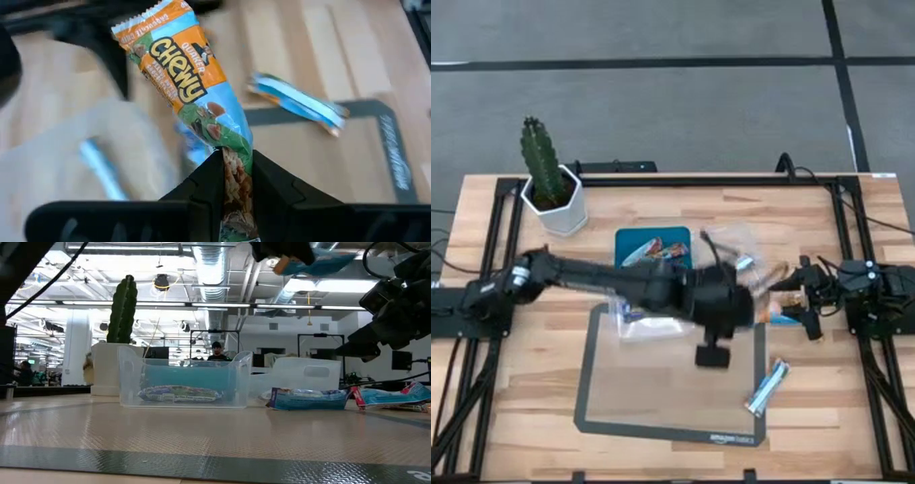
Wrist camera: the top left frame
- Please verify whether the lens is less than 3 inches from the orange-green Chewy bar at (185, 74). (Y/N)
- N
- Need depth of the spot at pixel (215, 125) from the camera.
- Looks like 3.6 inches.
- Which has the lower depth value, the spot at pixel (232, 11) or the spot at pixel (323, 126)?
- The spot at pixel (323, 126), by the look of it.
- How far away does the spot at pixel (405, 90) sit from the point where this was shot?
- 11.7 inches or so.
- Judging from the image, how far is the spot at pixel (405, 90) from the orange-green Chewy bar at (185, 74)?
- Approximately 13.4 inches.
